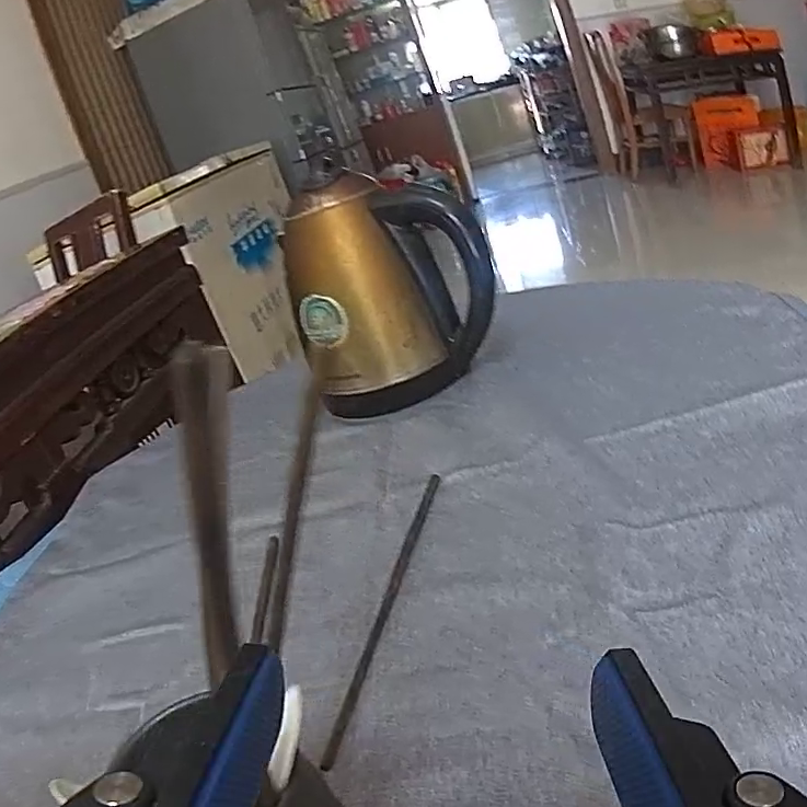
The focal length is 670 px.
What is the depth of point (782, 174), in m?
3.208
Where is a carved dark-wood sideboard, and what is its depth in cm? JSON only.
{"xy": [50, 369], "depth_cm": 71.3}
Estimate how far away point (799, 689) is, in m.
0.261
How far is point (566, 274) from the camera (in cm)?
263.4
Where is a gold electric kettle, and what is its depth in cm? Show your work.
Pixel: (385, 339)
Edge pixels: (367, 176), (421, 399)
Span in the image = sqrt((421 - 367)**2 + (399 - 176)**2) = 229 px
Physical span ~ 21.1 cm
Depth = focal length * physical span / span in the image = 670 * 21.1 / 229 = 61.7 cm
